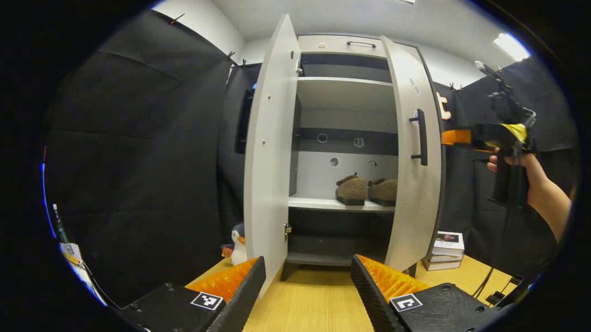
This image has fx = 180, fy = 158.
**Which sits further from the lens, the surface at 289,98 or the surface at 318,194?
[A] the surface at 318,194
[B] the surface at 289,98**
[A] the surface at 318,194

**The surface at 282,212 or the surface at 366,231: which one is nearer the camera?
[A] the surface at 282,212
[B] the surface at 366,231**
[A] the surface at 282,212

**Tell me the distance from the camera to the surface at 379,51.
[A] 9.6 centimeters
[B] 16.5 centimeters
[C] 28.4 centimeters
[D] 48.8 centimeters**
[D] 48.8 centimeters

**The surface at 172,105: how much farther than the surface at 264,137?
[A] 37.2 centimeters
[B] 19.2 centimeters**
[A] 37.2 centimeters

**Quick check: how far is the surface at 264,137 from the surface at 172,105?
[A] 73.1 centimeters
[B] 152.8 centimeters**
[A] 73.1 centimeters

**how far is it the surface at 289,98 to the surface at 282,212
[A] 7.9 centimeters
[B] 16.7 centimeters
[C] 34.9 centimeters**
[C] 34.9 centimeters

